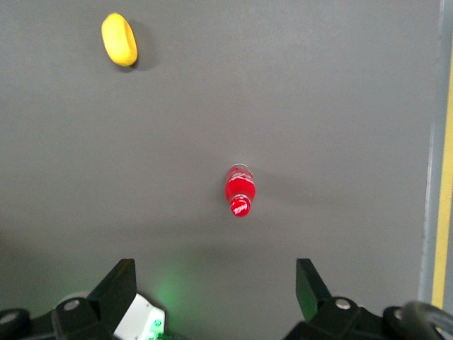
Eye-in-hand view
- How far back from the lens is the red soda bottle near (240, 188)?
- It's about 16.2 inches away.
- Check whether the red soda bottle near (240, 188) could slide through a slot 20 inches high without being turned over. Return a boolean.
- True
